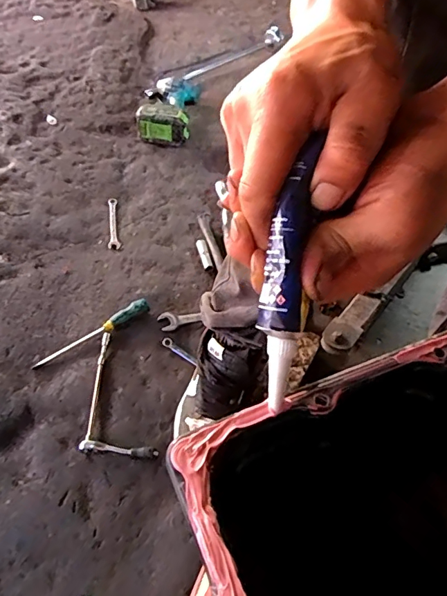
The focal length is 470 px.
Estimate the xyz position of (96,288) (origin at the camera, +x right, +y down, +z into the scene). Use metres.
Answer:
(-0.268, -0.020, 0.995)

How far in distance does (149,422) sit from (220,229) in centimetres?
50.7

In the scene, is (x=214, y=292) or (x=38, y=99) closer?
(x=214, y=292)

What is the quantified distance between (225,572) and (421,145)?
20.3 centimetres

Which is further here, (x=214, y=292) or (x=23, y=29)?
(x=23, y=29)

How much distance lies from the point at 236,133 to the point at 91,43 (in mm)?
1638

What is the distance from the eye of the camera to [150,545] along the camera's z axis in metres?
0.71

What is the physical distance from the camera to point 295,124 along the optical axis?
8.44 inches

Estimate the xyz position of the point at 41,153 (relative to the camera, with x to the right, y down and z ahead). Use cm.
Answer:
(-48.0, -38.3, 124.4)

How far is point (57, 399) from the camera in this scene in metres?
0.84

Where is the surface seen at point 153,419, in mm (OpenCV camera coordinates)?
(-122, 213, 826)

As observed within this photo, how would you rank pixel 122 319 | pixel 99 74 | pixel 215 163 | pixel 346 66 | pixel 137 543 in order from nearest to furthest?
pixel 346 66
pixel 137 543
pixel 122 319
pixel 215 163
pixel 99 74

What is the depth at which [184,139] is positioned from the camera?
1.33 metres

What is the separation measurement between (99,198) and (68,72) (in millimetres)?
599

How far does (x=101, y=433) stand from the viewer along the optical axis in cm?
79.4

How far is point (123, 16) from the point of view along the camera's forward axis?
5.922ft

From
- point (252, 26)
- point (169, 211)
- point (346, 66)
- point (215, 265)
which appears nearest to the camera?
point (346, 66)

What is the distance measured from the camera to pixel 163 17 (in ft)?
6.09

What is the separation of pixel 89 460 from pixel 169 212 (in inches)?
24.54

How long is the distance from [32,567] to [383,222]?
720 millimetres

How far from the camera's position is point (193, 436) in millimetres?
229

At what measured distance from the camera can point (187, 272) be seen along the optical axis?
104.6cm

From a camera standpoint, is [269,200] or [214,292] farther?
[214,292]
